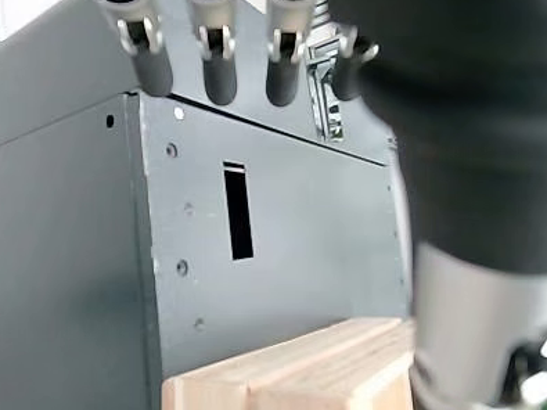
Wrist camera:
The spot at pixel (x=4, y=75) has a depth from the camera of 47.9 centimetres.
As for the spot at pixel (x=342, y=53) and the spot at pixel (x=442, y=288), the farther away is the spot at pixel (x=342, y=53).
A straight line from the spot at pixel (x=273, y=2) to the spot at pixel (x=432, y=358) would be 10.9 centimetres long.
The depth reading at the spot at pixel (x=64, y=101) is 41.0 centimetres.
